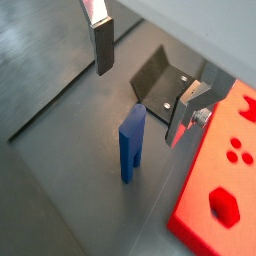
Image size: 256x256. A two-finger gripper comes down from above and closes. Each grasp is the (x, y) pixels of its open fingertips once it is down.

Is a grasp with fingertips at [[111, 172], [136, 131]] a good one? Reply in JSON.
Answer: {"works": false, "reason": "finger_hits_object"}

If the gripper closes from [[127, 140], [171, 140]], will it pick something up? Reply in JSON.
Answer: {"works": false, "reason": "finger_hits_object"}

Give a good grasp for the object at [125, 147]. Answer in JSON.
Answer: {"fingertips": [[115, 123], [151, 156]]}

